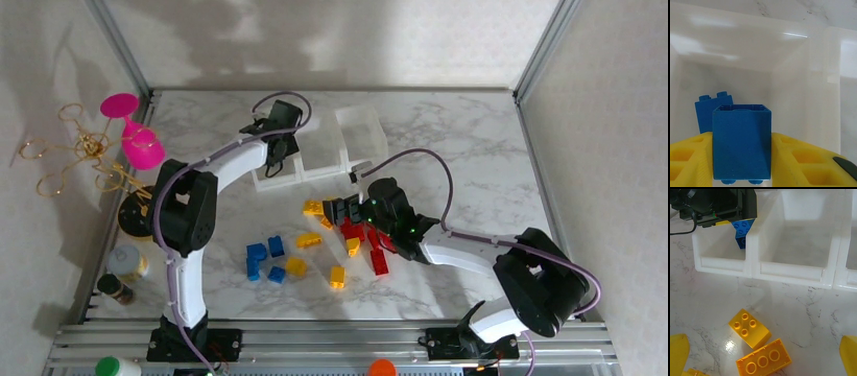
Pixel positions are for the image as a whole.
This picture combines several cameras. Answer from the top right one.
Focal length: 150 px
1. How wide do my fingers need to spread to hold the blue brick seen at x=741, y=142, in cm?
3.1
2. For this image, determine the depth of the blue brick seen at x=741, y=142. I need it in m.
0.081
